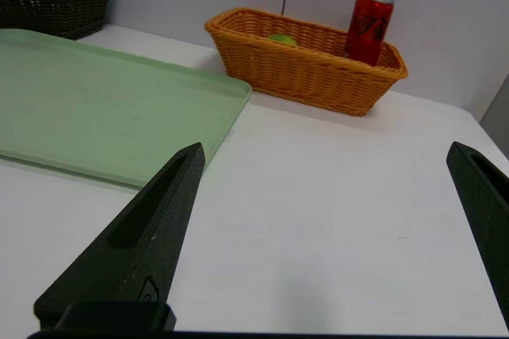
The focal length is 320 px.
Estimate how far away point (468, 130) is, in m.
0.536
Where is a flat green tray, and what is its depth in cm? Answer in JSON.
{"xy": [80, 111], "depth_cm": 35.0}
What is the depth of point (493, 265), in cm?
8.8
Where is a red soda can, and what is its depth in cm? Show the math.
Pixel: (368, 28)
Endpoints: (350, 23), (385, 33)
Span in pixels = sqrt((385 - 350)^2 + (33 - 23)^2) = 36 px
Actual span: about 5.4 cm
Distance = focal length * actual span / span in pixels = 320 * 5.4 / 36 = 48.0 cm
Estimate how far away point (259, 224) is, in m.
0.271
